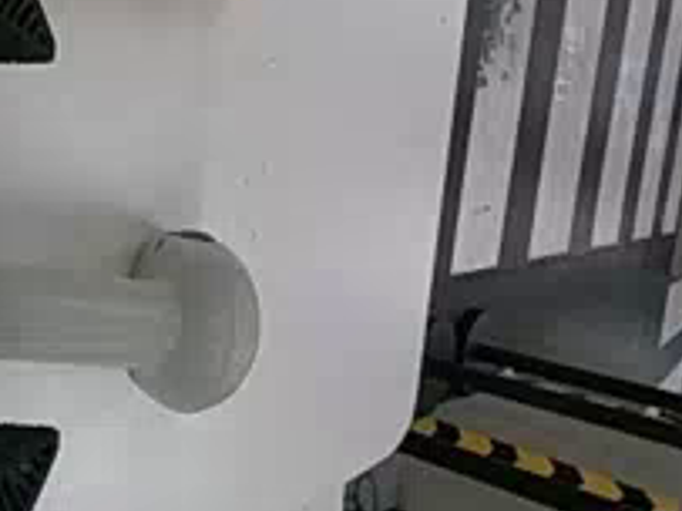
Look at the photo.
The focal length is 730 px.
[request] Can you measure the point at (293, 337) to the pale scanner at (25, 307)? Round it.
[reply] 22 centimeters
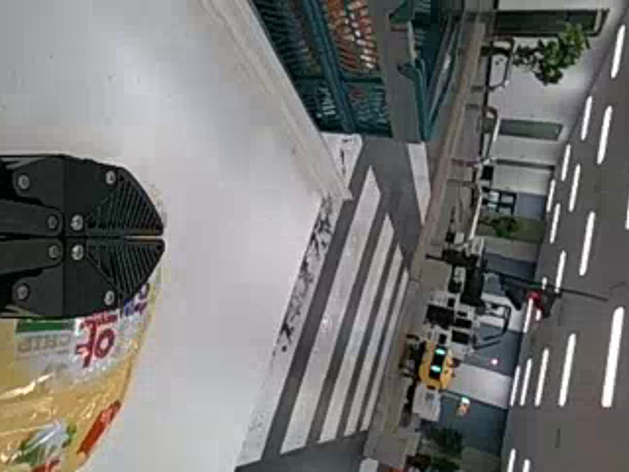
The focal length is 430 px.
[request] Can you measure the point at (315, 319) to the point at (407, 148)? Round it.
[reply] 240 centimeters
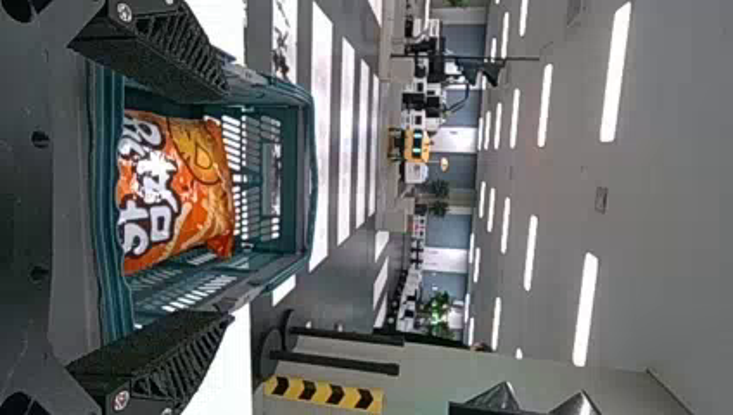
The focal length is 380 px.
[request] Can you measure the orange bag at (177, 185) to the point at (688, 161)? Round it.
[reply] 319 centimeters
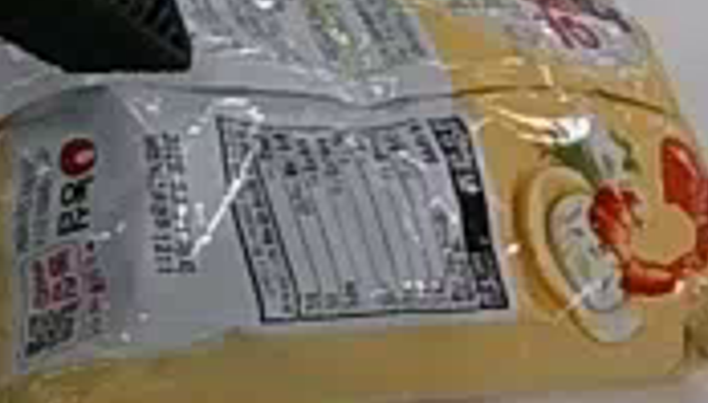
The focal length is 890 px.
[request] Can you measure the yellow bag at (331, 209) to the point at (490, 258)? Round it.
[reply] 4 centimeters
